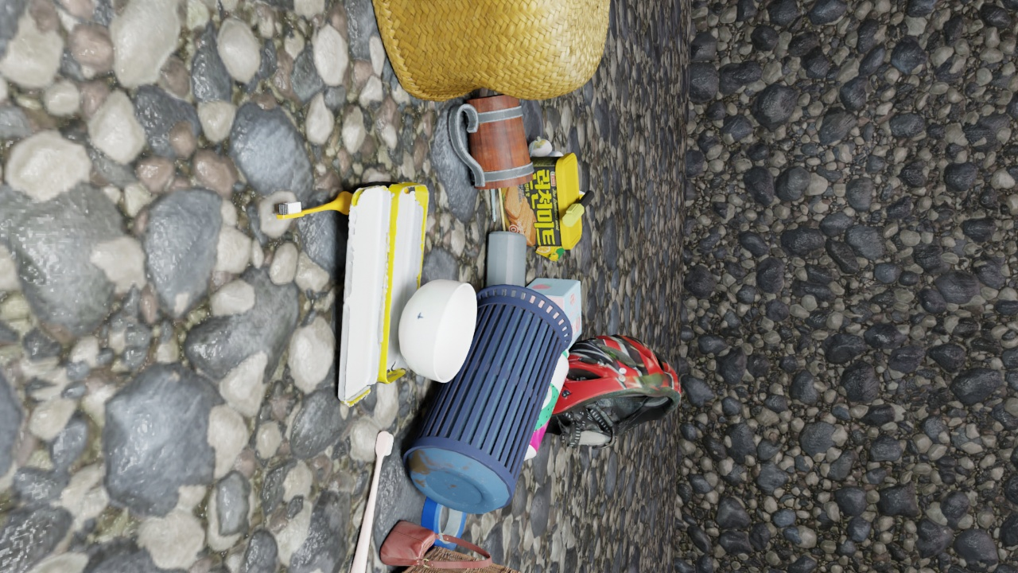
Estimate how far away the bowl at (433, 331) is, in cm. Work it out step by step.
Opposite edges: (438, 279), (438, 382)
Real span ≈ 10.6 cm
Apparent span = 382 - 279 = 103 px
Focal length ≈ 730 px
Distance = focal length · real span / apparent span = 730 · 10.6 / 103 = 75.1 cm
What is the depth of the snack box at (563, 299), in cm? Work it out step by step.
Opposite edges: (534, 279), (577, 339)
Real span ≈ 11.7 cm
Apparent span = √((577 - 534)² + (339 - 279)²) = 74 px
Distance = focal length · real span / apparent span = 730 · 11.7 / 74 = 115.4 cm
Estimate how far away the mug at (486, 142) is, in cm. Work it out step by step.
Opposite edges: (480, 97), (498, 188)
Real span ≈ 11.7 cm
Apparent span = √((498 - 480)² + (188 - 97)²) = 93 px
Distance = focal length · real span / apparent span = 730 · 11.7 / 93 = 91.8 cm
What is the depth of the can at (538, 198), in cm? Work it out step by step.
Opposite edges: (543, 156), (544, 256)
Real span ≈ 14.5 cm
Apparent span = √((544 - 543)² + (256 - 156)²) = 100 px
Distance = focal length · real span / apparent span = 730 · 14.5 / 100 = 105.8 cm
